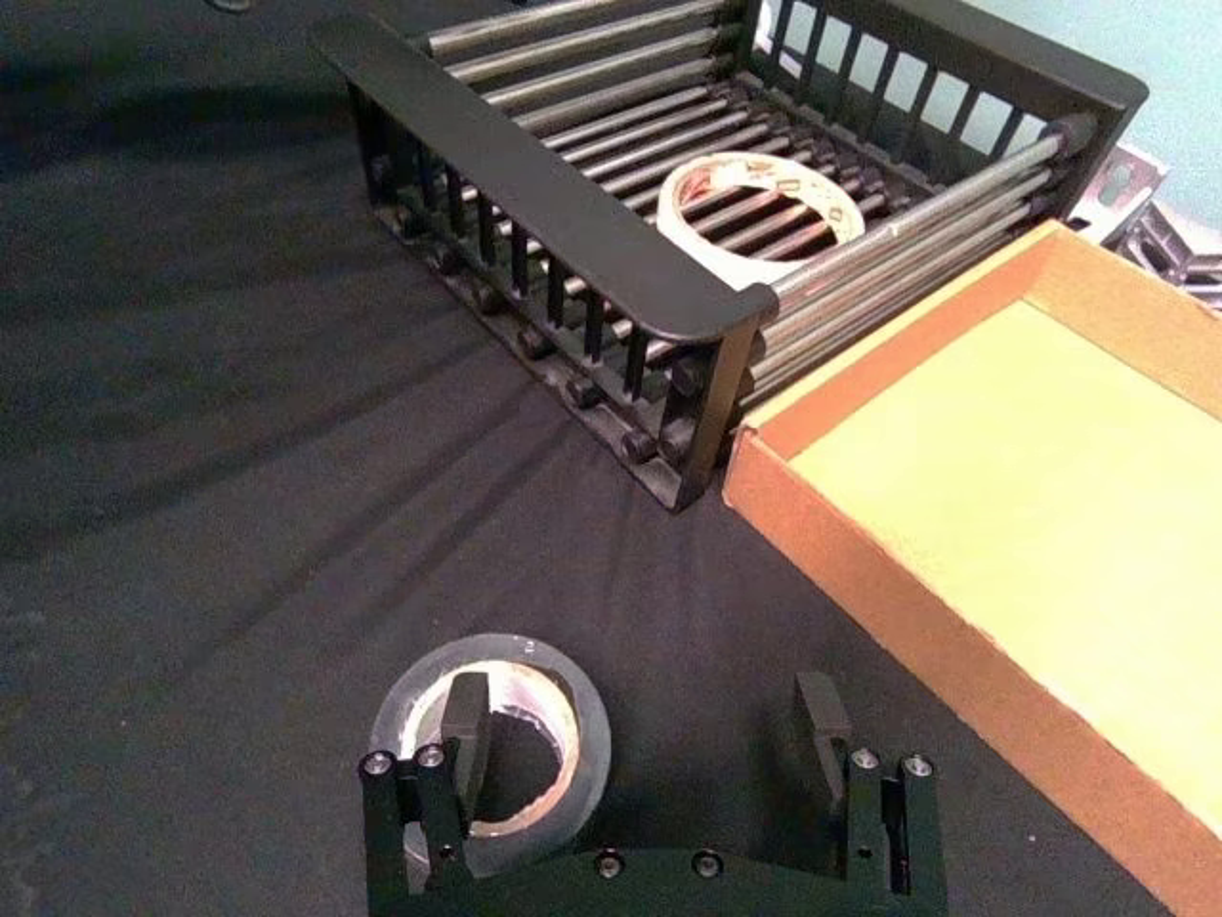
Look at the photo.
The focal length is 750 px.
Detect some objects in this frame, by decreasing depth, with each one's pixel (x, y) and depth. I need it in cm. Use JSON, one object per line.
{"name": "white masking tape roll", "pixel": [697, 178], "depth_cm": 35.5}
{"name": "cardboard box", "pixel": [1012, 484], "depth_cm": 27.9}
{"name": "black dish rack", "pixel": [526, 153], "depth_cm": 23.7}

